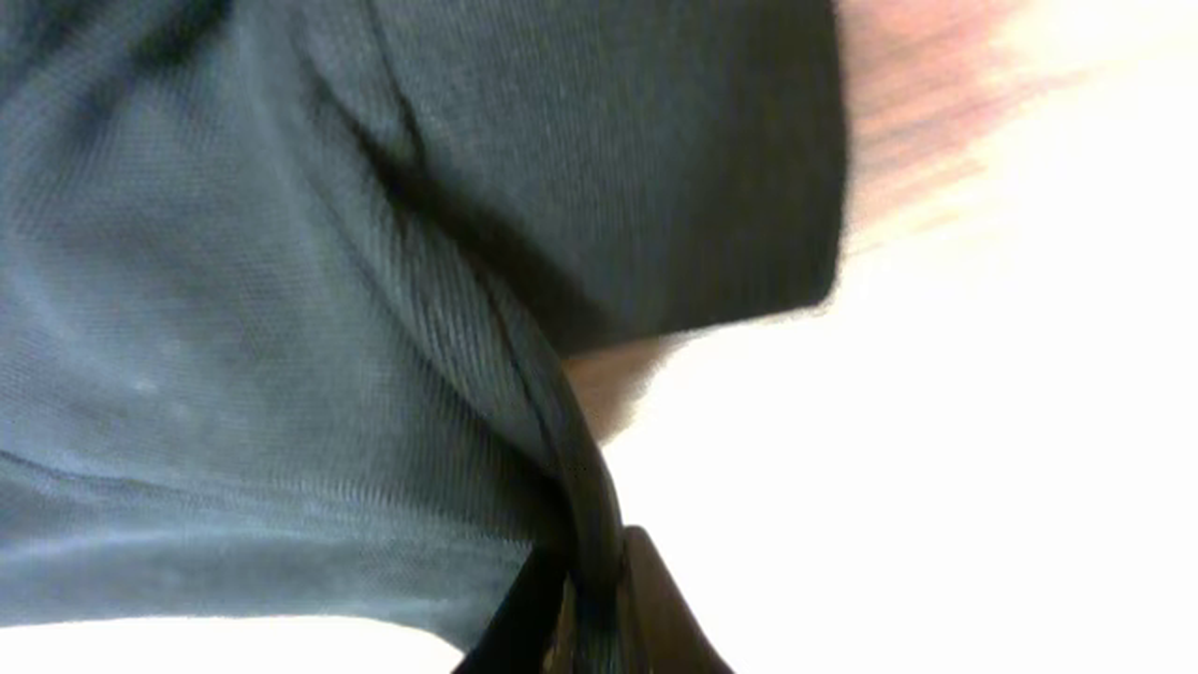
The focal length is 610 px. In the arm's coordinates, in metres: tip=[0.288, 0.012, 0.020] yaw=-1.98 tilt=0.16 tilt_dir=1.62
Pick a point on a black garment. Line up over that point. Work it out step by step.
Black garment: at (360, 203)
Where the gripper would land: (616, 434)
Offset right in the image: about -0.033 m
Offset up in the image: about 0.052 m
Image right, in the arm's axes = (cos(yaw), sin(yaw)) = (cos(-1.98), sin(-1.98)) = (-0.398, -0.917)
Image up, in the arm's axes = (-sin(yaw), cos(yaw)) = (0.917, -0.398)
Move = offset right * image right + offset up * image up = -0.033 * (-0.398, -0.917) + 0.052 * (0.917, -0.398) = (0.061, 0.010) m
Goal = tip + move = (0.288, 0.012) + (0.061, 0.010) = (0.349, 0.022) m
Length of the move = sqrt(0.061^2 + 0.010^2) = 0.062 m
Lined up before the move (within 0.02 m)? 0.062 >= 0.02, so no
